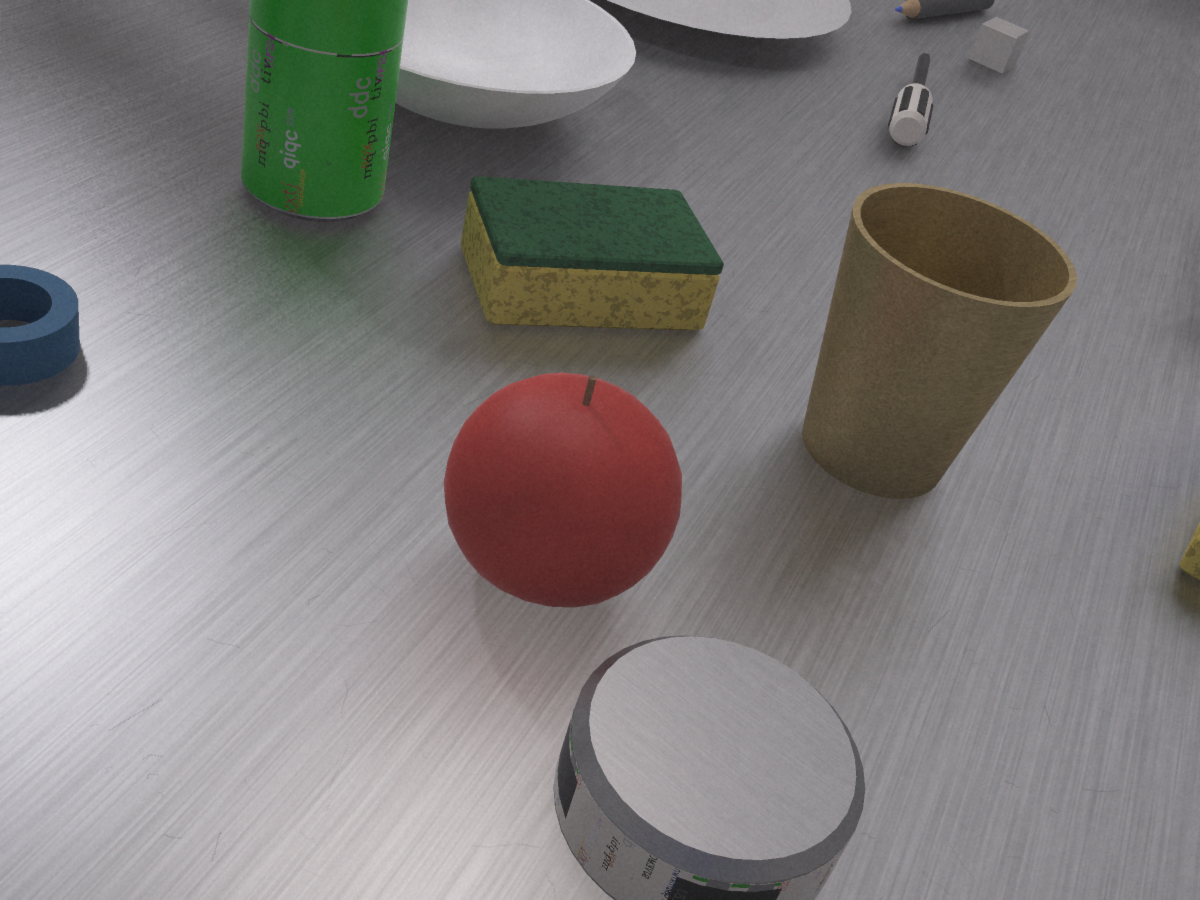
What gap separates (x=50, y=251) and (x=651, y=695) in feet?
1.07

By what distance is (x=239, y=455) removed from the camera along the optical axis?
465mm

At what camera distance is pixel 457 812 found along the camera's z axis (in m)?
0.37

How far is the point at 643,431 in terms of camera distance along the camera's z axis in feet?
1.35

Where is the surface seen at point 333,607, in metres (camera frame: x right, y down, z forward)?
(-0.086, 0.051, 0.419)

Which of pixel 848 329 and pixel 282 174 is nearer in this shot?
pixel 848 329

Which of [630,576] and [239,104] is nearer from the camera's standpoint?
[630,576]

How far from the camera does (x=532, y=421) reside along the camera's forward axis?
1.321 feet

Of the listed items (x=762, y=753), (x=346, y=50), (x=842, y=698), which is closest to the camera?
(x=762, y=753)

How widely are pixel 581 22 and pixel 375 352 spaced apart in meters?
0.33

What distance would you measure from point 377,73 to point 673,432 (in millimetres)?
202

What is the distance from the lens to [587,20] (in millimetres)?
767

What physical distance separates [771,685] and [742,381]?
212 millimetres

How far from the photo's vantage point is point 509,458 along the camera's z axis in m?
0.40

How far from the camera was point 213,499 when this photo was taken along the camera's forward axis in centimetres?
44.5

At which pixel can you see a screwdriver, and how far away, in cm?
(912, 108), 80.6 cm

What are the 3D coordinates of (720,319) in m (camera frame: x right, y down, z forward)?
(0.056, -0.061, 0.608)

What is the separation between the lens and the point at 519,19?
0.78m

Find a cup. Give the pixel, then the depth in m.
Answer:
[925, 334], 0.470 m
